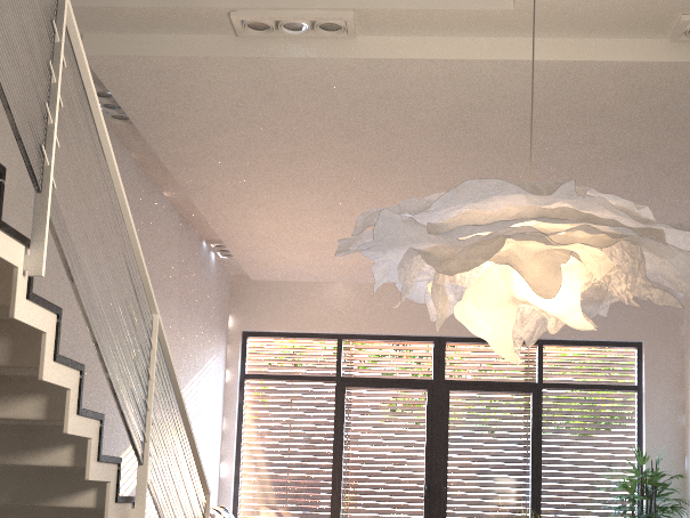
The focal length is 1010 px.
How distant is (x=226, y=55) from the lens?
5684mm

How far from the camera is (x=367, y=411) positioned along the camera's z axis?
449 inches

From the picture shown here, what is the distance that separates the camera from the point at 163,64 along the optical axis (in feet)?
19.1

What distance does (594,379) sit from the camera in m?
11.3

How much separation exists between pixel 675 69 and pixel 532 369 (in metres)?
6.25

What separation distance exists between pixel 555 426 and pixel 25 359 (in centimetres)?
849

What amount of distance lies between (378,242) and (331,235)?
21.1 feet

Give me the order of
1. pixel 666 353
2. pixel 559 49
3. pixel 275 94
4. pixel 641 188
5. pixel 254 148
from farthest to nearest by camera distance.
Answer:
pixel 666 353 → pixel 641 188 → pixel 254 148 → pixel 275 94 → pixel 559 49

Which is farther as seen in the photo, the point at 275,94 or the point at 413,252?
the point at 275,94

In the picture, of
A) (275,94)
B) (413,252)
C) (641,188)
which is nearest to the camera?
(413,252)

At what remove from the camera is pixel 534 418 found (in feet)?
36.7

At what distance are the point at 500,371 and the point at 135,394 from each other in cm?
742

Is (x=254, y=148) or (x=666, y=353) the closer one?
(x=254, y=148)

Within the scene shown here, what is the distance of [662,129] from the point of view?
6.44 metres

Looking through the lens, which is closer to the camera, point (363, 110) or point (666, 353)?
point (363, 110)

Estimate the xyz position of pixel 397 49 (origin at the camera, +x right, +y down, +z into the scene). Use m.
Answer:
(0.29, -1.13, 5.62)

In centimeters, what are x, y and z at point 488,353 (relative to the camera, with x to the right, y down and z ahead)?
(164, 108, 1147)

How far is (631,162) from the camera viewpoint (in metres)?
7.05

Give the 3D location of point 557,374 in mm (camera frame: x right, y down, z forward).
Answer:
(2409, 1312, 11353)

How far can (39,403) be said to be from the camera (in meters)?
3.91

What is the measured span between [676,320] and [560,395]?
154 cm

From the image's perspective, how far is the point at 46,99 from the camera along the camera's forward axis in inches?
137

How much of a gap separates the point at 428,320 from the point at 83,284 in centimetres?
785
